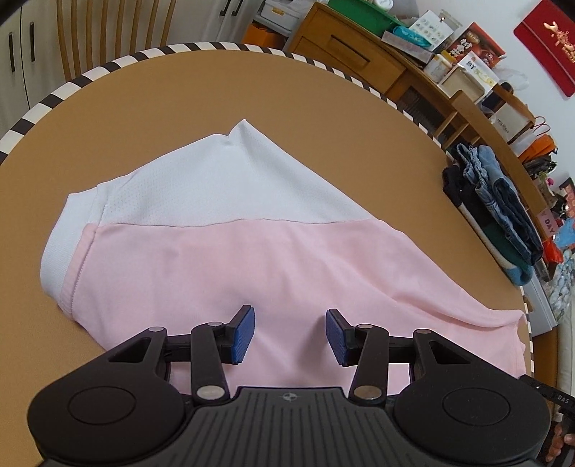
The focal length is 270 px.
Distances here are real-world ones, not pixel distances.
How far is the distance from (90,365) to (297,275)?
0.126 m

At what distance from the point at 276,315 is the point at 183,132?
17.4cm

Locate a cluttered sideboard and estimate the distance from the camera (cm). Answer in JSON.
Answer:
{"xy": [359, 54], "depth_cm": 70.1}

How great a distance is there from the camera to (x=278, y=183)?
0.650ft

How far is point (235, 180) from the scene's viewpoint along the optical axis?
0.187m

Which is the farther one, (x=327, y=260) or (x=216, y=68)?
(x=216, y=68)

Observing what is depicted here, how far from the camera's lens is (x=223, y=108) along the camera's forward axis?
0.799 ft

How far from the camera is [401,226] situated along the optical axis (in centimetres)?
27.5

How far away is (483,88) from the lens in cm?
55.7

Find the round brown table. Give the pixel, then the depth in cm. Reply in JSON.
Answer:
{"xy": [216, 90], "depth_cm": 25.4}

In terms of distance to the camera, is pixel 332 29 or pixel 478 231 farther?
pixel 332 29

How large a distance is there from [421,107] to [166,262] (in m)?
0.944

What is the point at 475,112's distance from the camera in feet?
1.846

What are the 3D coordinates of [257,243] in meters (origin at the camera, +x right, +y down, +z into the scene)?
(-0.021, -0.003, 0.165)

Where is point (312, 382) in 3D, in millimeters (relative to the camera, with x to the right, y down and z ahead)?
(13, 80, 146)

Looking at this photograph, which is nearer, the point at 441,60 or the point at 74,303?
the point at 74,303

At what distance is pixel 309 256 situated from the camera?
0.573ft

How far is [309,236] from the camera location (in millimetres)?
183

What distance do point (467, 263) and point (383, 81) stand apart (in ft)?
2.346
